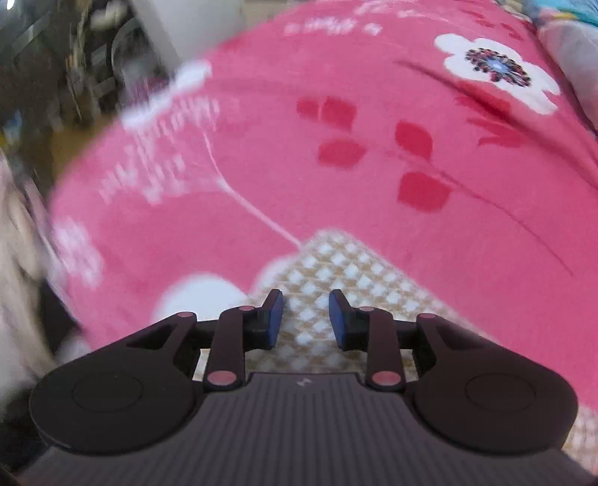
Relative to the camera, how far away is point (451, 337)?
0.07 m

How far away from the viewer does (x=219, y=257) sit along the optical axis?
0.919 ft

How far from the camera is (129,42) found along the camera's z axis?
45.67 inches

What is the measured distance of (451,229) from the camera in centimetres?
24.7

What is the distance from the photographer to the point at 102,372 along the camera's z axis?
0.05 metres

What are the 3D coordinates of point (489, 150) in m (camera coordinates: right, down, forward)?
(0.241, -0.101, 0.286)

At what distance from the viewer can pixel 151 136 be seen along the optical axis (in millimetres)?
397

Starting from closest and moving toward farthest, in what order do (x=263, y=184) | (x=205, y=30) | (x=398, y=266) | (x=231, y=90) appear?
(x=398, y=266), (x=263, y=184), (x=231, y=90), (x=205, y=30)

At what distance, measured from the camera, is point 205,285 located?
0.27 meters

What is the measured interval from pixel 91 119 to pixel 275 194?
2002 millimetres

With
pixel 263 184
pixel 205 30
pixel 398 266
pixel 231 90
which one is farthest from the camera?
pixel 205 30

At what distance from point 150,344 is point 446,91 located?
1.500 ft

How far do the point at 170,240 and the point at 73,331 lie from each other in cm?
17.9

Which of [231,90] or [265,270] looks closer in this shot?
[265,270]

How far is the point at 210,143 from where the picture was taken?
360mm

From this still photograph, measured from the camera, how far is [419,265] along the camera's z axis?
0.24 metres

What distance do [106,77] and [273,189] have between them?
181.5 cm

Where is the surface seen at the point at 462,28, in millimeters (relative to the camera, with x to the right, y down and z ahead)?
(392, -489, 455)

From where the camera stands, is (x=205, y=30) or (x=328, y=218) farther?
(x=205, y=30)

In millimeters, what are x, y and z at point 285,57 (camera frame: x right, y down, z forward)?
(-28, -320, 446)

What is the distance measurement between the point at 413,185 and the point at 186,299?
0.27m

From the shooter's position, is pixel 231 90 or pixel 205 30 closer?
pixel 231 90

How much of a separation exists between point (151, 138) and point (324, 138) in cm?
28.2
